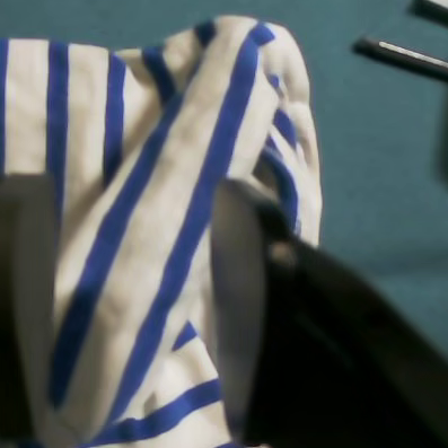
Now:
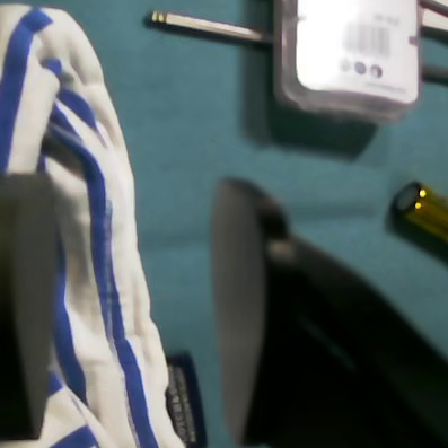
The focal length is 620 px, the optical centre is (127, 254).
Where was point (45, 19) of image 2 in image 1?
[269, 34]
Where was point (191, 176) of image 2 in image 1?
[378, 209]
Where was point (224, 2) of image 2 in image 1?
[439, 37]
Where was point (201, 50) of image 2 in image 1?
[408, 82]
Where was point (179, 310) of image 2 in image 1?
hidden
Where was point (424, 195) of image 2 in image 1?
out of view
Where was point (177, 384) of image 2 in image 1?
hidden
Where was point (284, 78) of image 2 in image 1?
out of view
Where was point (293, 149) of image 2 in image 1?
out of view
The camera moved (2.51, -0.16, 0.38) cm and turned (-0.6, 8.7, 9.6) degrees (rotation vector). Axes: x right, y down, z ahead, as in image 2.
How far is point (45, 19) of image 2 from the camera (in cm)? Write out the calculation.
Same point in image 1: (269, 34)
Lens distortion: small
Corrected for the turn = (269, 34) rotated by (0.6, -8.7, -9.6) degrees = (135, 18)
Parallax in x = 135 − 45 = 90 px
Pixels from centre = 135 − 127 = 8 px
Depth = (focal length × move right − pixels from centre × move ahead) / parallax = (620 × 2.51 − 8 × 0.38) / 90 = (1556.2 − 3.04) / 90 = 1553.16 / 90 = 17.3 cm
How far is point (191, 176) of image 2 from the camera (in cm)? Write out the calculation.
Same point in image 1: (378, 209)
Lens distortion: small
Corrected for the turn = (378, 209) rotated by (0.6, -8.7, -9.6) degrees = (264, 173)
Parallax in x = 264 − 191 = 73 px
Pixels from centre = 264 − 127 = 137 px
Depth = (focal length × move right − pixels from centre × move ahead) / parallax = (620 × 2.51 − 137 × 0.38) / 73 = (1556.2 − 52.06) / 73 = 1504.14 / 73 = 20.6 cm
